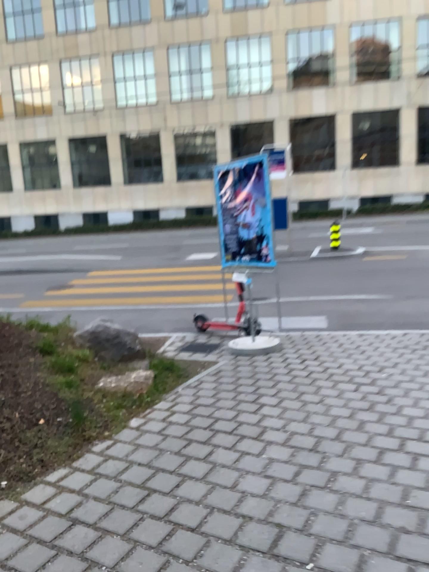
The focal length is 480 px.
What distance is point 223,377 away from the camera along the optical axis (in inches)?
181

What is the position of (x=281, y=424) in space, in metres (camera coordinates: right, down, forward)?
(0.49, 1.05, 3.47)

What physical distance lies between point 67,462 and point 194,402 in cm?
120

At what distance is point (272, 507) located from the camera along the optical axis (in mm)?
2518

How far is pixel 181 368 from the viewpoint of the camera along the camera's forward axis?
4.90 meters

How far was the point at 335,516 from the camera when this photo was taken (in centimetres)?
241

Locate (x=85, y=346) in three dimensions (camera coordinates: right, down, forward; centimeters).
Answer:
(-126, 65, 469)

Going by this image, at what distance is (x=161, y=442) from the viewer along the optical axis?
3275 mm

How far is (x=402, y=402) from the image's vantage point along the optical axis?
3.77 meters

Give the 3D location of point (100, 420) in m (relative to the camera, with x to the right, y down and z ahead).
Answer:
(-0.83, 1.03, 3.52)

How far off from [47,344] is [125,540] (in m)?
2.56

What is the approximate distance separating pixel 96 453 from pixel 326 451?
1495 millimetres

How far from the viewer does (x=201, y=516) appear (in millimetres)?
2477

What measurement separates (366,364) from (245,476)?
2.39 meters

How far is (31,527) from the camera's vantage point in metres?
2.46

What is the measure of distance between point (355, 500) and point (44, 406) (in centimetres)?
227

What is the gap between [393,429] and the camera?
3.32m
